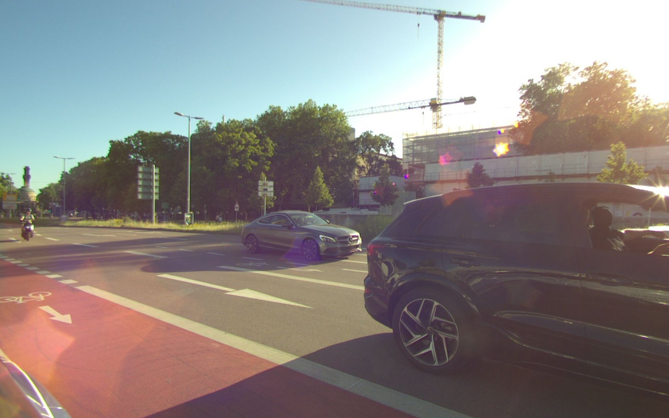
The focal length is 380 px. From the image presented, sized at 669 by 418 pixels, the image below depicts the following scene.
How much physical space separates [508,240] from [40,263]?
13.1 metres

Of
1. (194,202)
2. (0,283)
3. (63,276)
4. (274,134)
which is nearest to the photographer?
(0,283)

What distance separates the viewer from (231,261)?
1110cm

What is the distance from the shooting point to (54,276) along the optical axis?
8.84 m

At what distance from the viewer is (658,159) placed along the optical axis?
125 feet

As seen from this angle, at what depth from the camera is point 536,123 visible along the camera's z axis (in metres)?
55.5

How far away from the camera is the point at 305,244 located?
10.8 meters

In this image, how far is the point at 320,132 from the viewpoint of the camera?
79.5 m

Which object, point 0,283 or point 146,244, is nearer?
point 0,283

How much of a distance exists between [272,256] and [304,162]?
61641 millimetres

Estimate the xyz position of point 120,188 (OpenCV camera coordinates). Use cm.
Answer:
(-4537, -430, 7972)

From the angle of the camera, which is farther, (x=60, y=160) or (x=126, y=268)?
(x=60, y=160)

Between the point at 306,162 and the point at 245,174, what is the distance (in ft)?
53.1

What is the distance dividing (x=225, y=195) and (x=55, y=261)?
51.2 metres

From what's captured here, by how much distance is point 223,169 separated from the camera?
60566 mm

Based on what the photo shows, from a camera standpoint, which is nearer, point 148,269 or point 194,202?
point 148,269

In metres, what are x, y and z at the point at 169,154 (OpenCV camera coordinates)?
(-34.00, -10.89, 77.60)

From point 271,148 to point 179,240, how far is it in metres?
48.4

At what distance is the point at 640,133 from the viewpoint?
149ft

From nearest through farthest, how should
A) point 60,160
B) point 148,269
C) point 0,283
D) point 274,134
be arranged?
point 0,283, point 148,269, point 60,160, point 274,134

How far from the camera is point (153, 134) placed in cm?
7534

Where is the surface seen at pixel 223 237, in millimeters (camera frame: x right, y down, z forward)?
(-6097, 1513, 20645)

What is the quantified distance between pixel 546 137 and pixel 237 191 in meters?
48.8
